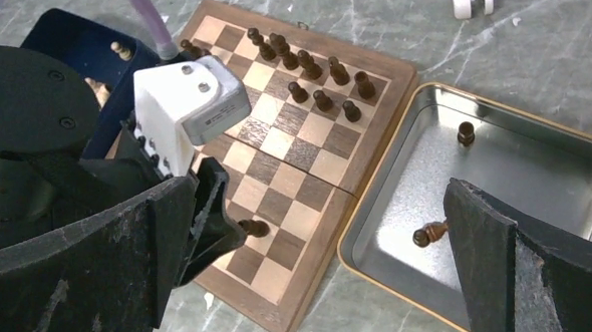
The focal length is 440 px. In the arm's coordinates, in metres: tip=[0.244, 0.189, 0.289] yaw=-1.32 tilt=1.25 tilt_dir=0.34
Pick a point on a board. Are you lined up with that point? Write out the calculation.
Board: at (299, 156)
Where the gripper would land if lowered straight down: (410, 263)
Error right in the picture ~ -0.101 m
Error up in the picture ~ 0.103 m
Picture right, in the arm's axes = (cos(yaw), sin(yaw)) = (cos(-1.32), sin(-1.32)) = (0.248, -0.969)
Picture up, in the arm's axes = (-sin(yaw), cos(yaw)) = (0.969, 0.248)
Move = error right * picture right + error up * picture up = -0.101 * (0.248, -0.969) + 0.103 * (0.969, 0.248) = (0.075, 0.123) m
Goal = tip + move = (0.244, 0.189) + (0.075, 0.123) = (0.319, 0.312) m
Length of the move = sqrt(0.075**2 + 0.123**2) = 0.144 m
Lined up (within 0.02 m)? 0.144 >= 0.02, so no
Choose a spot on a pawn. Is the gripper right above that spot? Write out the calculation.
Pawn: at (322, 99)
Where the gripper would land if lowered straight down: (410, 263)
Error right in the picture ~ -0.072 m
Error up in the picture ~ 0.155 m
Picture right, in the arm's axes = (cos(yaw), sin(yaw)) = (cos(-1.32), sin(-1.32)) = (0.248, -0.969)
Picture up, in the arm's axes = (-sin(yaw), cos(yaw)) = (0.969, 0.248)
Move = error right * picture right + error up * picture up = -0.072 * (0.248, -0.969) + 0.155 * (0.969, 0.248) = (0.132, 0.108) m
Goal = tip + move = (0.244, 0.189) + (0.132, 0.108) = (0.376, 0.297) m
Length of the move = sqrt(0.132**2 + 0.108**2) = 0.171 m
Lined up (within 0.02 m)? 0.171 >= 0.02, so no
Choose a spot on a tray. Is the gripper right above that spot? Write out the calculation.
Tray: at (553, 170)
Where the gripper would land if lowered straight down: (410, 263)
Error right in the picture ~ 0.134 m
Error up in the picture ~ 0.077 m
Picture right, in the arm's axes = (cos(yaw), sin(yaw)) = (cos(-1.32), sin(-1.32)) = (0.248, -0.969)
Picture up, in the arm's axes = (-sin(yaw), cos(yaw)) = (0.969, 0.248)
Move = error right * picture right + error up * picture up = 0.134 * (0.248, -0.969) + 0.077 * (0.969, 0.248) = (0.108, -0.111) m
Goal = tip + move = (0.244, 0.189) + (0.108, -0.111) = (0.352, 0.078) m
Length of the move = sqrt(0.108**2 + (-0.111)**2) = 0.155 m
Lined up (within 0.02 m)? 0.155 >= 0.02, so no
